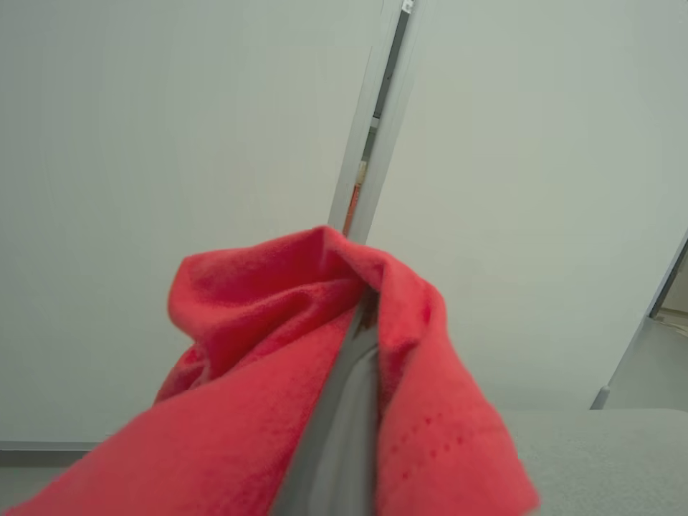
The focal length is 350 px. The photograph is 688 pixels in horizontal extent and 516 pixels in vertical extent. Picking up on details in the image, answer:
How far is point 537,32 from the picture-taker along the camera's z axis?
610mm

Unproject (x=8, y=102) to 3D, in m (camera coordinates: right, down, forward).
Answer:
(-0.440, -0.204, 0.479)

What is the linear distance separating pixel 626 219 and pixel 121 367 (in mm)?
1171

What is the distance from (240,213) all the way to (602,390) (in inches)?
47.63

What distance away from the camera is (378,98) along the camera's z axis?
0.594m

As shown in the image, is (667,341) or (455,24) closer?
(455,24)

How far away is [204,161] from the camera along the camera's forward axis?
565 mm

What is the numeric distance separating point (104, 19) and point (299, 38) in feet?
0.831

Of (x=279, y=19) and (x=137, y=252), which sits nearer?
(x=279, y=19)

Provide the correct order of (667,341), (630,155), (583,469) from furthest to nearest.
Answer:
(667,341) → (630,155) → (583,469)

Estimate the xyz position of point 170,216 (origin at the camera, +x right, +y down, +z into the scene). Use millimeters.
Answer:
(-273, -66, 582)

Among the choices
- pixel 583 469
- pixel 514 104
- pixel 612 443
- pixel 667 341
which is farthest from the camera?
pixel 667 341

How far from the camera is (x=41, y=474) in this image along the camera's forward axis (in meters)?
0.645

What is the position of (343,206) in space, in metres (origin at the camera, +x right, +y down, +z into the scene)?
(0.001, -0.094, 0.650)

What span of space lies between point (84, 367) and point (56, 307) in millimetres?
117

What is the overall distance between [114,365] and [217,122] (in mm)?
451

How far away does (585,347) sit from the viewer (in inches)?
37.53

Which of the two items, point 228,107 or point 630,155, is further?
point 630,155

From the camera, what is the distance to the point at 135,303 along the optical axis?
61.2 cm

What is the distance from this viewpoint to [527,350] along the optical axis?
2.927 ft

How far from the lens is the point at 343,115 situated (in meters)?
0.589

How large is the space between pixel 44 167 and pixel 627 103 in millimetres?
1098

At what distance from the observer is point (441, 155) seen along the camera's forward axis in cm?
65.3
